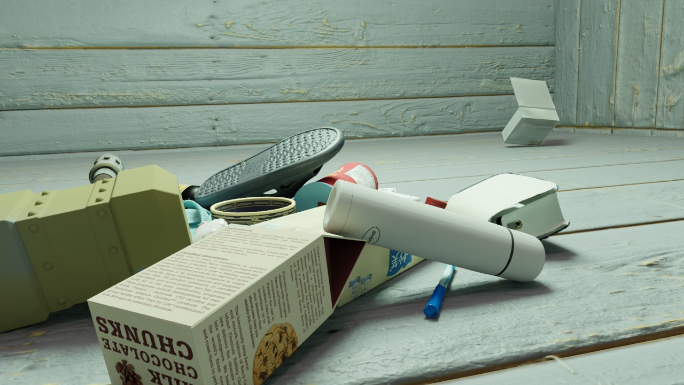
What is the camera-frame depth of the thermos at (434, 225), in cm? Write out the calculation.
Edge pixels: (326, 204), (544, 263)
Real size parallel to the image plane ≈ 22.4 cm
Size in pixels = √((544 − 326)² + (263 − 204)²) = 226 px
Focal length ≈ 490 px
Depth = focal length × real size ÷ size in pixels = 490 × 22.4 ÷ 226 = 48.6 cm
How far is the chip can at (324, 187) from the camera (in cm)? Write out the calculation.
Edge pixels: (293, 198), (375, 173)
Real size parallel to the image plane ≈ 14.1 cm
Size in pixels = √((375 − 293)² + (198 − 173)²) = 86 px
Depth = focal length × real size ÷ size in pixels = 490 × 14.1 ÷ 86 = 80.3 cm
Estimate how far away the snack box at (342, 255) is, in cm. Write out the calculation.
Edge pixels: (256, 224), (422, 259)
Real size parallel to the image plane ≈ 19.9 cm
Size in pixels = √((422 − 256)² + (259 − 224)²) = 170 px
Depth = focal length × real size ÷ size in pixels = 490 × 19.9 ÷ 170 = 57.4 cm
